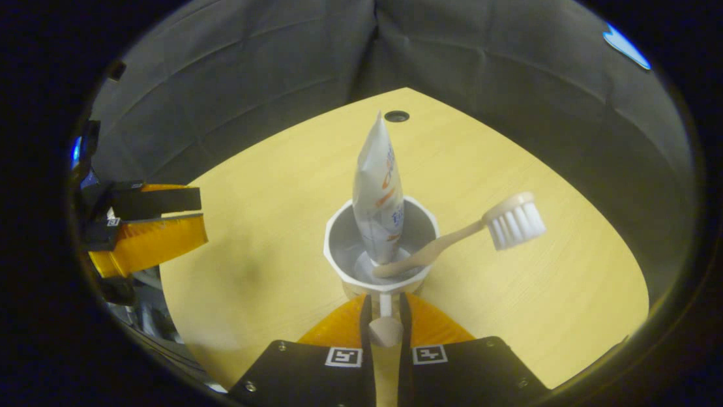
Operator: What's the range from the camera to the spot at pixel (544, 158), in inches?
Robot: Estimated at 13.6in.
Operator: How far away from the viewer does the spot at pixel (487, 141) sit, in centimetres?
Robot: Somewhere near 33.6cm.
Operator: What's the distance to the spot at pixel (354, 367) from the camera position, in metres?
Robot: I'd say 0.059m.
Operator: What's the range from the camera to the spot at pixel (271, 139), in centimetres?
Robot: 45.3cm.
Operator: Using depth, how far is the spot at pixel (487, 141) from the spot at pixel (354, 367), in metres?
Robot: Around 0.418m, point to point.
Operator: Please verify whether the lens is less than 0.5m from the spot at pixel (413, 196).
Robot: Yes.
